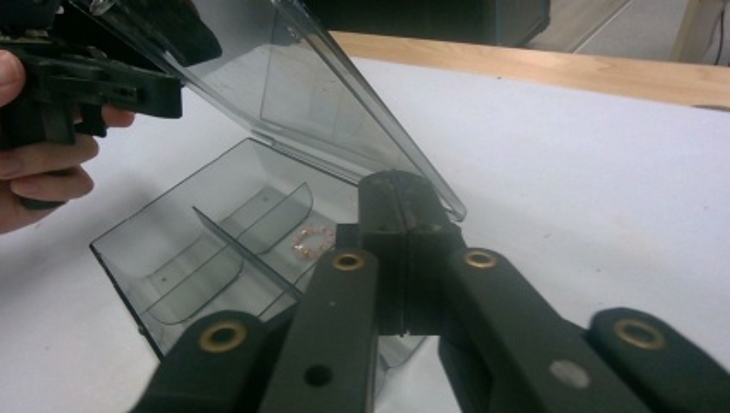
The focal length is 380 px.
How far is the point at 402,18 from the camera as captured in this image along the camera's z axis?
1208 millimetres

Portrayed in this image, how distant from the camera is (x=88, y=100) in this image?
0.698 ft

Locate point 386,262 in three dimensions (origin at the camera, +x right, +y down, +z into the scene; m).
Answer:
(0.005, 0.012, 0.083)

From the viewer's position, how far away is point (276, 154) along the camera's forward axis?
0.254 m

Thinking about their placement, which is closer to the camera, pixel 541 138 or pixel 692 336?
pixel 692 336

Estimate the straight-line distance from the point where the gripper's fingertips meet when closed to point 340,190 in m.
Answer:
0.123

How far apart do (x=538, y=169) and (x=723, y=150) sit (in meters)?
0.101

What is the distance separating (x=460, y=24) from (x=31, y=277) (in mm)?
1454

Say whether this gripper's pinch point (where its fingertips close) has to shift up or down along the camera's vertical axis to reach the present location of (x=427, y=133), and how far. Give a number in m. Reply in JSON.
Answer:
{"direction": "up", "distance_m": 0.065}

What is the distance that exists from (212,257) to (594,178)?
9.84 inches

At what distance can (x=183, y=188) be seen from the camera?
250mm

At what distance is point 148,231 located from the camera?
24.3 centimetres

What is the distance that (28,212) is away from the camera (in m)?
0.266

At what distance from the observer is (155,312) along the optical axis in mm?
230

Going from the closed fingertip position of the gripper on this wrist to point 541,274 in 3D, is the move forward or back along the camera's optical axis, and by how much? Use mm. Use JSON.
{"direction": "forward", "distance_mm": 77}

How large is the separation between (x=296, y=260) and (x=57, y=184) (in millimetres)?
179

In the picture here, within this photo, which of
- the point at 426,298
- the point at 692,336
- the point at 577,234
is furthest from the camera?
the point at 577,234

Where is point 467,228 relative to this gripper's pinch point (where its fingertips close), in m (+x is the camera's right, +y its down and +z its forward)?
(0.052, 0.006, 0.110)

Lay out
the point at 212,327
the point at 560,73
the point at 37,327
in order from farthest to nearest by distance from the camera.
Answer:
the point at 560,73
the point at 37,327
the point at 212,327

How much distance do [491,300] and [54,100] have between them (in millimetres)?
253

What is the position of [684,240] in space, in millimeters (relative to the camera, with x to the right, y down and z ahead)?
(158, 17, 184)

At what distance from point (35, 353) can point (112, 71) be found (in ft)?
0.589

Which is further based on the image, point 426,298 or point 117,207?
point 117,207

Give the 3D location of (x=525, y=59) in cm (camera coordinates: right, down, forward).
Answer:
(17.1, -15.6, 39.4)

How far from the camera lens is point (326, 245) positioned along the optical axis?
0.777 ft

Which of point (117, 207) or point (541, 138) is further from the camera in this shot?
point (117, 207)

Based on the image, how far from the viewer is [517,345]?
0.051 meters
